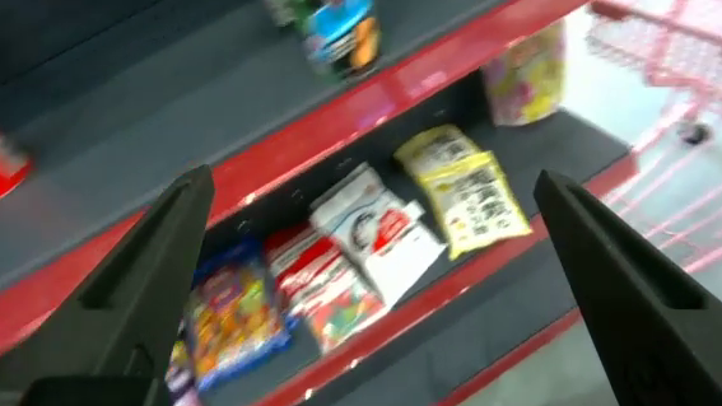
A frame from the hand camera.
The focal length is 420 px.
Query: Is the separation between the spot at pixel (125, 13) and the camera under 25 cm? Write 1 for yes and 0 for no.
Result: 0
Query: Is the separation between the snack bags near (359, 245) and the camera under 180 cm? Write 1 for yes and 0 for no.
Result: 1
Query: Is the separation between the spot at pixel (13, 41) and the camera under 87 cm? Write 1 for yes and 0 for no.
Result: 1
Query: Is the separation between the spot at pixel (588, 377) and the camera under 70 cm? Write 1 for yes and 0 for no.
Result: 0
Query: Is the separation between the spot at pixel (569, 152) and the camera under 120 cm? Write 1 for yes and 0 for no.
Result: 1
